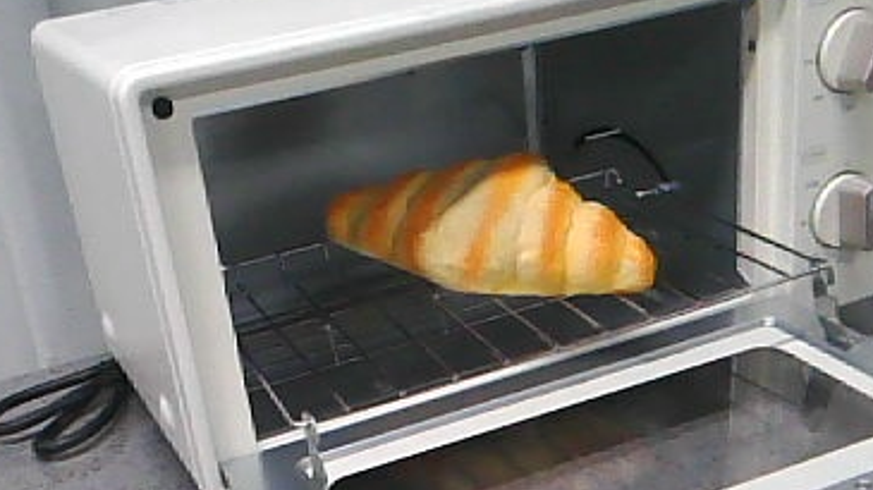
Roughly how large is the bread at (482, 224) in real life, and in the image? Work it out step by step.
True span ~ 13.8 cm
Opposite edges: (328, 224), (620, 224)
Apparent span = 620 - 328 = 292 px
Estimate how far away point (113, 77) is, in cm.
41.8
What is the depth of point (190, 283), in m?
0.452
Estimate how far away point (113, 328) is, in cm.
59.8
